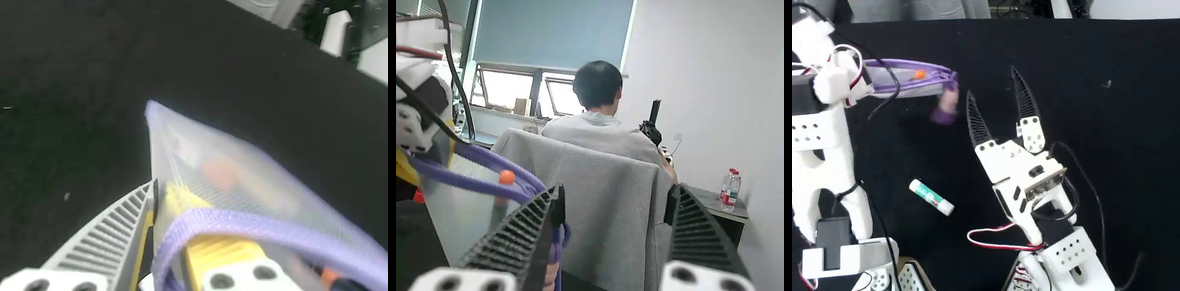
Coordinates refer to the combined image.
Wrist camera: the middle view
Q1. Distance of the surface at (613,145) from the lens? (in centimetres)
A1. 70.5

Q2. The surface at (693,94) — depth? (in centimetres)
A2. 177.4

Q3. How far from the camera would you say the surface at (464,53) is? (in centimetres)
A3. 271.9

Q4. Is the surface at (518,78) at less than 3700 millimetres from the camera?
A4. yes

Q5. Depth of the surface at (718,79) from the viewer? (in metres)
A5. 1.707

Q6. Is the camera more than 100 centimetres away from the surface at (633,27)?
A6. yes

